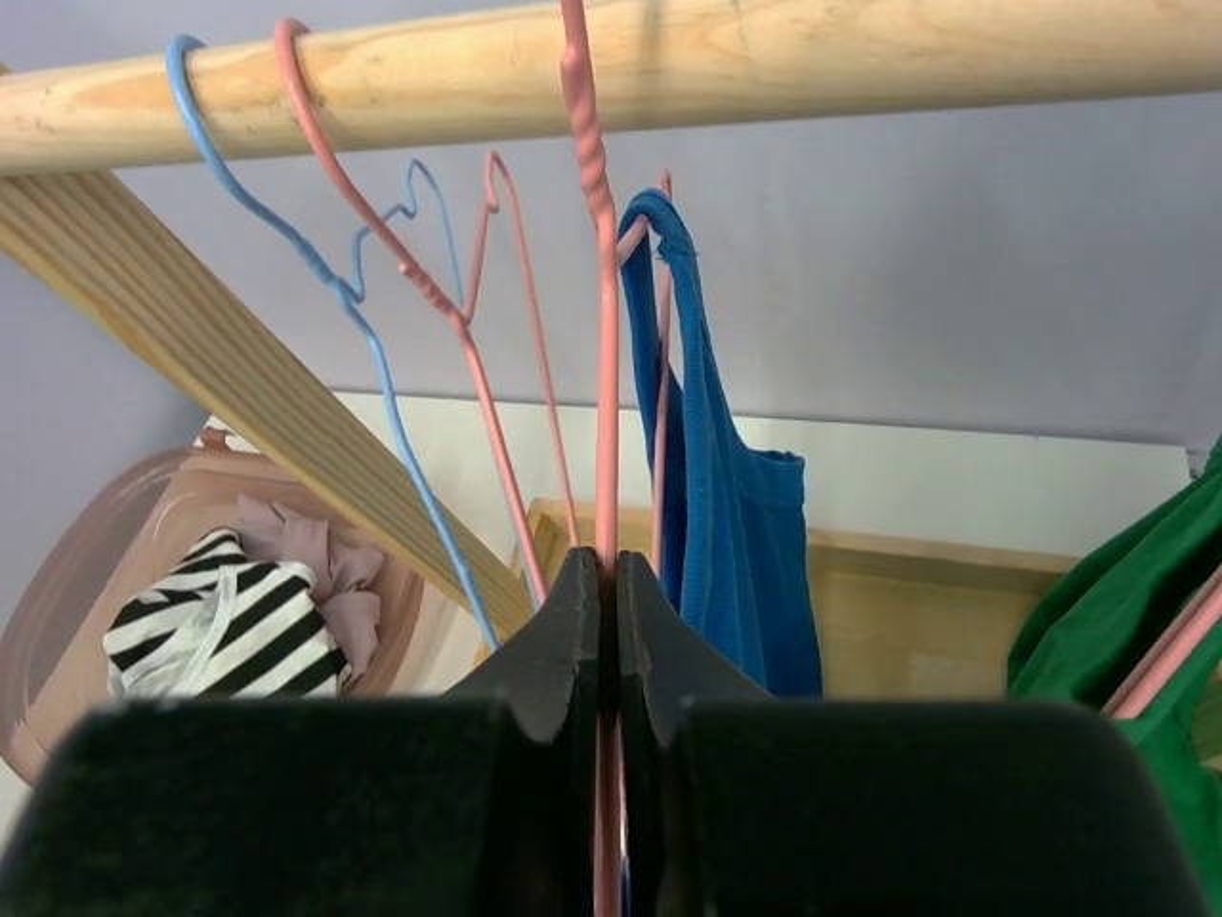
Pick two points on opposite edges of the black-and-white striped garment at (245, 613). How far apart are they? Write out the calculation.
True span ~ 16.4 cm
Endpoints: (121, 613), (317, 613)
Span in pixels = 317 - 121 = 196 px
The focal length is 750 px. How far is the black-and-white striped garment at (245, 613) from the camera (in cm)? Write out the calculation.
Depth = focal length * true span / span in pixels = 750 * 16.4 / 196 = 62.8 cm
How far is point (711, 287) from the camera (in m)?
0.633
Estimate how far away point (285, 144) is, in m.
0.194
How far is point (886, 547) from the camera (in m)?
0.620
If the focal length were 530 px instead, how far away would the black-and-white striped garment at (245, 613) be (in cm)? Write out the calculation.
Depth = focal length * true span / span in pixels = 530 * 16.4 / 196 = 44.3 cm
